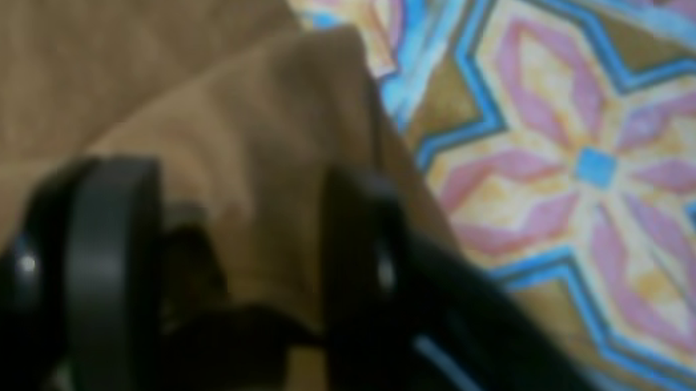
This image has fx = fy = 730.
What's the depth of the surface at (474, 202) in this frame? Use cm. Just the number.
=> 16.5
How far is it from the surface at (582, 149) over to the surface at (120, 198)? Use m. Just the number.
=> 0.120
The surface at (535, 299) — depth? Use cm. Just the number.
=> 15.9
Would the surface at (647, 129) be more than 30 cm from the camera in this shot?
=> No.
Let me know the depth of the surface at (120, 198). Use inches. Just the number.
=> 3.3
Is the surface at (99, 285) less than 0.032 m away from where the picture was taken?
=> No.
